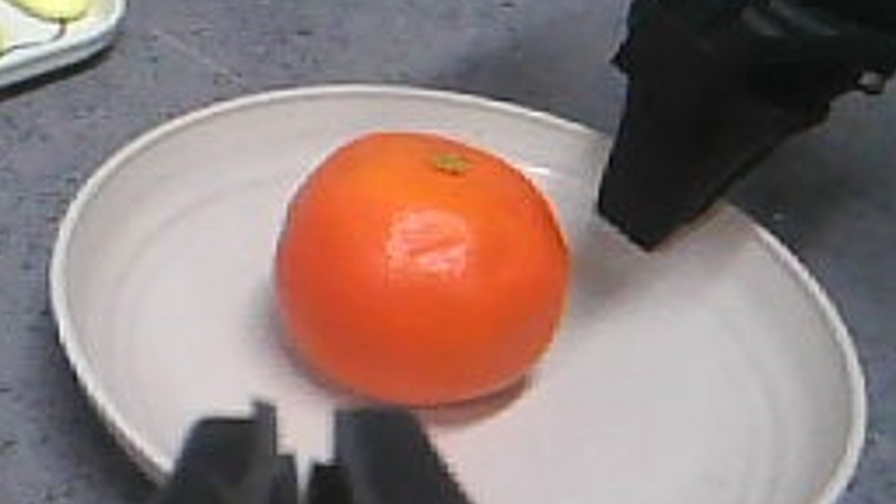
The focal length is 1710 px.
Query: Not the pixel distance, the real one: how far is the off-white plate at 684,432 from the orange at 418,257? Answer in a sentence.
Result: The distance is about 88mm.
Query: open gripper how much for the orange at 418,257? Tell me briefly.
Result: About 71mm.
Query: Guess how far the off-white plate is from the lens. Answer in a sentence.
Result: It's about 429mm away.
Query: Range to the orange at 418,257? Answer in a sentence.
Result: The orange at 418,257 sits about 397mm away.
